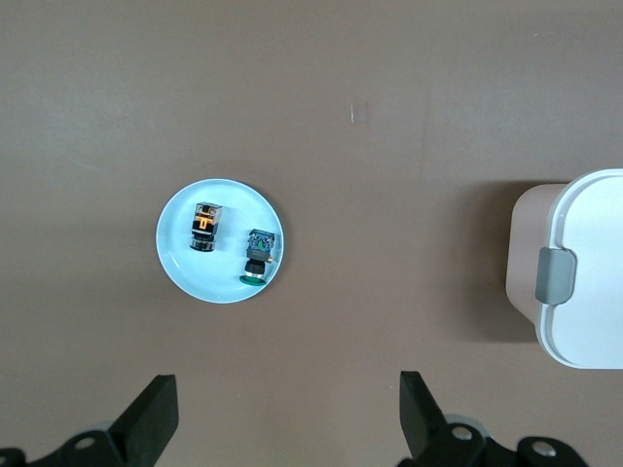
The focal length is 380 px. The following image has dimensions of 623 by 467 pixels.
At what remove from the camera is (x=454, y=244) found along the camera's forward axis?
1.882 ft

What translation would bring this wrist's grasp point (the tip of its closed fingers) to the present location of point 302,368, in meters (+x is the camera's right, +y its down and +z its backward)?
(-0.010, 0.149, -0.444)

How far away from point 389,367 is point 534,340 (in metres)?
0.238

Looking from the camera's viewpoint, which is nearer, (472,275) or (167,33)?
(167,33)

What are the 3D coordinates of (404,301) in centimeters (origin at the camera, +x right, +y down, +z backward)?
(14.0, 9.9, -58.9)

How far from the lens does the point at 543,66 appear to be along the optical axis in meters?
0.528

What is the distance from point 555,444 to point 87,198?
2.024 feet

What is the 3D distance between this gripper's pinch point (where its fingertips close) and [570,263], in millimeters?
396

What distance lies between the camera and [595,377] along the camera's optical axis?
61.9 cm

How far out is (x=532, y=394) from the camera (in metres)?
0.622

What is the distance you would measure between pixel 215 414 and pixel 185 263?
26.2 centimetres

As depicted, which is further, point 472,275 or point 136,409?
point 472,275

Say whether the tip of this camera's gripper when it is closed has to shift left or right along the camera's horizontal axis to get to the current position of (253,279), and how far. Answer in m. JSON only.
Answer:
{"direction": "left", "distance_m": 0.079}

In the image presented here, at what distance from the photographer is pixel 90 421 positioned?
621 millimetres

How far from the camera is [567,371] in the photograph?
0.616m

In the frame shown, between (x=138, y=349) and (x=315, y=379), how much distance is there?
0.945ft

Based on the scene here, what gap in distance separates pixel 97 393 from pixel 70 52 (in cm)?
52.1

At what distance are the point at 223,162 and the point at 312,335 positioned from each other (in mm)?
298

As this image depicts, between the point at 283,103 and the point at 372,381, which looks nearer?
the point at 283,103

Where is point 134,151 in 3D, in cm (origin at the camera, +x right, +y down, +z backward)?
(-26.0, -12.5, -54.2)

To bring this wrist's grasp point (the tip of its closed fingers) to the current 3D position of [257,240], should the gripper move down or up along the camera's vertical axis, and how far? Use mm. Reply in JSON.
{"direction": "up", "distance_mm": 58}

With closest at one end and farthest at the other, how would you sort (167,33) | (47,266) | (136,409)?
(136,409) < (167,33) < (47,266)

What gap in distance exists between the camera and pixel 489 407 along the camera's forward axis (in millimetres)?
626

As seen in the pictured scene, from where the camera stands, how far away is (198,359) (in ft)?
1.979

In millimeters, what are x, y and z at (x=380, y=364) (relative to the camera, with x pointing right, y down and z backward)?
(106, 205, -609)

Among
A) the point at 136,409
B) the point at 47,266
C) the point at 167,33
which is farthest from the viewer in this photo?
the point at 47,266

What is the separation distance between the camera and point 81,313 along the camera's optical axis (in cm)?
58.6
